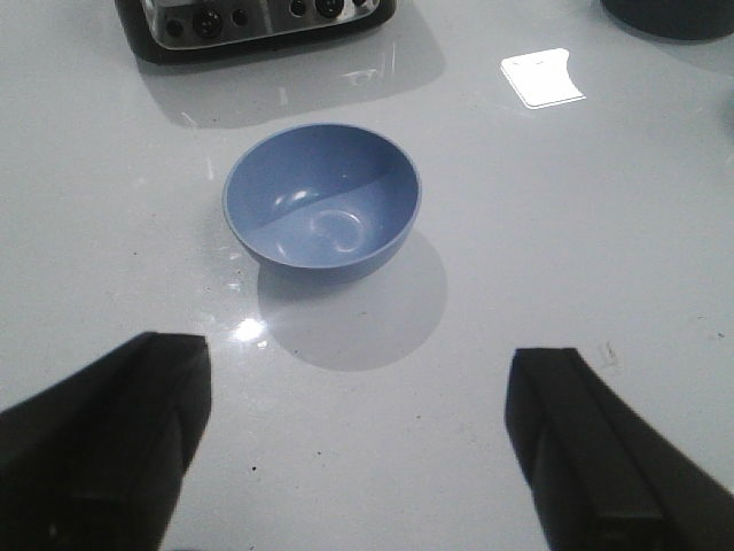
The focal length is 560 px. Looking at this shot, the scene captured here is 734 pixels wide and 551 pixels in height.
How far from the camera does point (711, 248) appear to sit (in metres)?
0.412

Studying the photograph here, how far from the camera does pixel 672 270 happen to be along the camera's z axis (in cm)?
40.1

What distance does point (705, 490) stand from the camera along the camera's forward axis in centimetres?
7.3

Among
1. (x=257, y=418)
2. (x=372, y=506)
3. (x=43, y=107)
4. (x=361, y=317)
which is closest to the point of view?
(x=372, y=506)

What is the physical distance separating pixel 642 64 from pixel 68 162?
0.530 meters

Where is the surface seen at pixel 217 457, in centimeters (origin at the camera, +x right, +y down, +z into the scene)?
(-8.8, 12.0, 33.2)

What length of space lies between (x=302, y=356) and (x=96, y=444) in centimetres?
29.2

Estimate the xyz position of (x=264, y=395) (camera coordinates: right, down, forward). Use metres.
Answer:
(-0.065, 0.089, 0.354)

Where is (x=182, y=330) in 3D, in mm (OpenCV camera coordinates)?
(-125, 53, 384)

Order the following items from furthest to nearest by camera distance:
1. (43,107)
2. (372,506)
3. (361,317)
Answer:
1. (43,107)
2. (361,317)
3. (372,506)

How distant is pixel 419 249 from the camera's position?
420 mm

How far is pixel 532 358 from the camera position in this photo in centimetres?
10.5

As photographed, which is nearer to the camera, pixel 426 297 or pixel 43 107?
pixel 426 297

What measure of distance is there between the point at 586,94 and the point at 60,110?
1.584 feet

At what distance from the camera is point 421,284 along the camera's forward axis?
1.316 ft

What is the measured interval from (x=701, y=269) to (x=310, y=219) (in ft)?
0.928

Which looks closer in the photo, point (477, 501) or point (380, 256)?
point (477, 501)

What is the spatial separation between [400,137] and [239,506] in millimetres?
316

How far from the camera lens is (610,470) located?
3.05 inches

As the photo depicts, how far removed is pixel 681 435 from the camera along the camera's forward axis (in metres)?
0.333

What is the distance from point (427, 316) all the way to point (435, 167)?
144mm

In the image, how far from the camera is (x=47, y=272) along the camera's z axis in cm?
41.5
